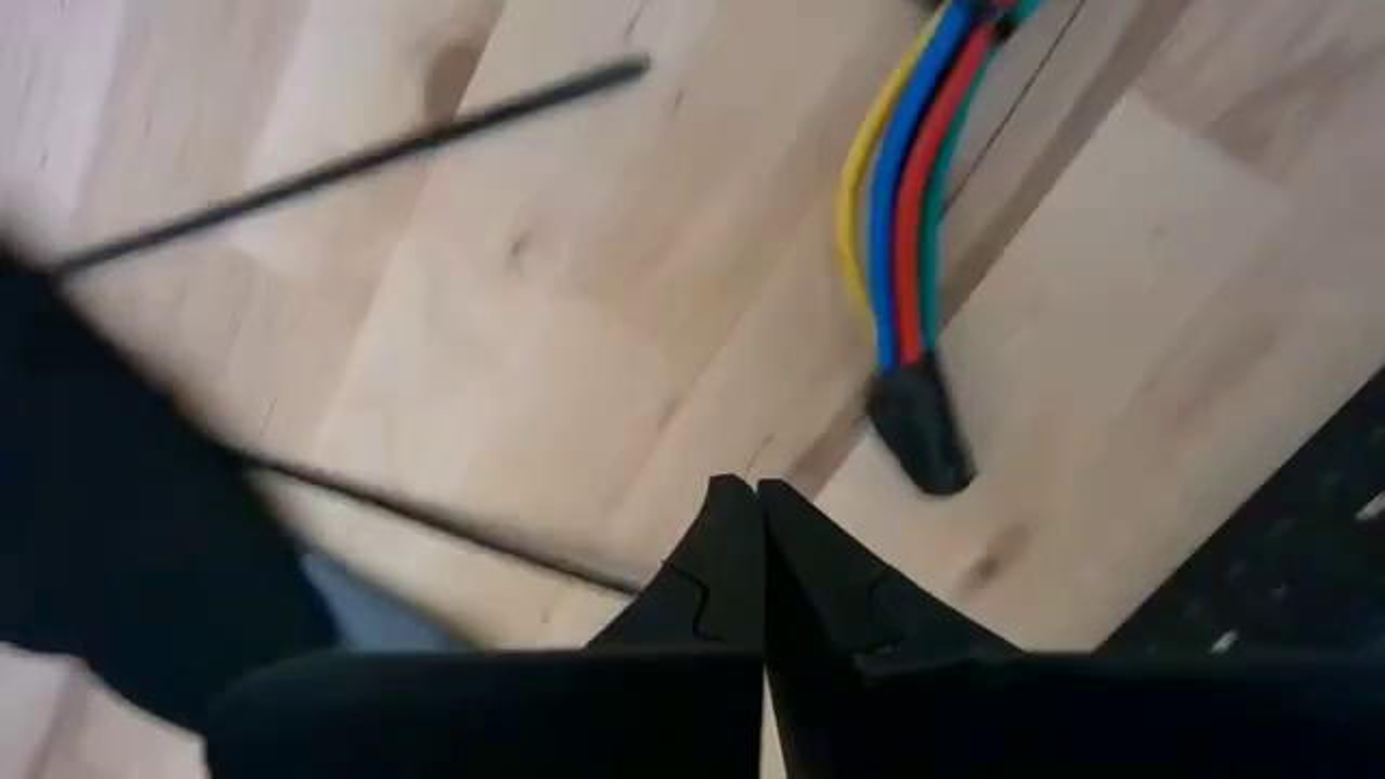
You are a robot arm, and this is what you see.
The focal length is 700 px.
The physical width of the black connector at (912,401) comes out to 1.8 cm.
